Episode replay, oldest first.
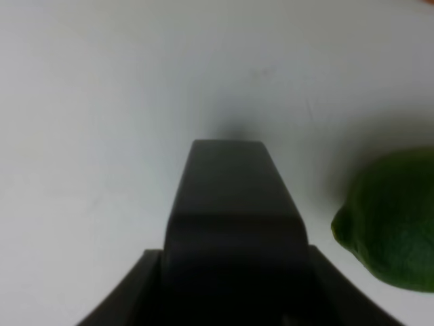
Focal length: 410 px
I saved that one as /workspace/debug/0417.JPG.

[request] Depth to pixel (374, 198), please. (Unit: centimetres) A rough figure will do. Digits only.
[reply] 18
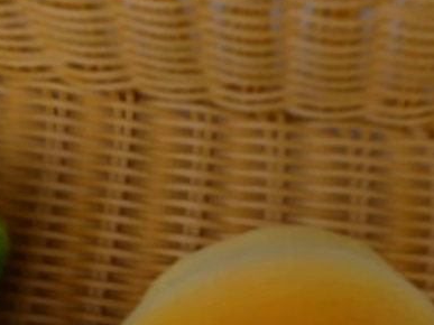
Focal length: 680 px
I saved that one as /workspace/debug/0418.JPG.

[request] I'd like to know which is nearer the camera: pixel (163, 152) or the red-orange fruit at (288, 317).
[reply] red-orange fruit at (288, 317)
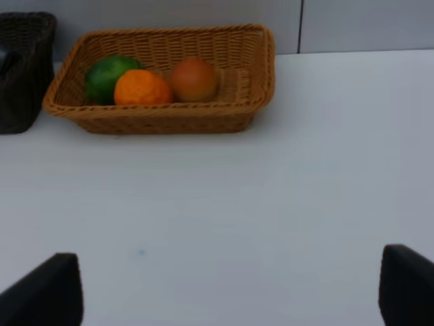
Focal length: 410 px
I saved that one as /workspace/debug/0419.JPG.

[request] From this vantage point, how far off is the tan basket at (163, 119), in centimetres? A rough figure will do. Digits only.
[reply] 51
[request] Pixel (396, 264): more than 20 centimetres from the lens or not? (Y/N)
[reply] N.
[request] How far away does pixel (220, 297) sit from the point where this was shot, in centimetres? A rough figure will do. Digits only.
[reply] 39
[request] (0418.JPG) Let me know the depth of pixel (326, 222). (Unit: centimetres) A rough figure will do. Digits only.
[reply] 21
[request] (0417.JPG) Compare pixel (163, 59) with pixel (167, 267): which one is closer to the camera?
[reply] pixel (167, 267)
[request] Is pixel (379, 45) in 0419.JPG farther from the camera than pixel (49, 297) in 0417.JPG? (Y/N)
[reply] Y.
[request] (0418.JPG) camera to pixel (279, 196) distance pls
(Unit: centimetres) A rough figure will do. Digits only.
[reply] 21
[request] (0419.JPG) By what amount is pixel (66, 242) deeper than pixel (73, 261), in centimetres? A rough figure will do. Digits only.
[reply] 34
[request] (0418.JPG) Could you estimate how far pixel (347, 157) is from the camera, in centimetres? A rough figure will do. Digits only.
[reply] 21
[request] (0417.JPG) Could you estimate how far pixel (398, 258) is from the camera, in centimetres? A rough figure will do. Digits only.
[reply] 17
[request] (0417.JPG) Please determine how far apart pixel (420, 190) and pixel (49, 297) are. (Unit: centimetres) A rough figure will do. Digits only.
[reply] 20
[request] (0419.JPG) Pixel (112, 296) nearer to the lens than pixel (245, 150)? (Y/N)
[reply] Y.
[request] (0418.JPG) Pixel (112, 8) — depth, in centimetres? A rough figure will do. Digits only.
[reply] 19
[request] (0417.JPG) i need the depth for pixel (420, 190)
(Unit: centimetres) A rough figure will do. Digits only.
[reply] 17
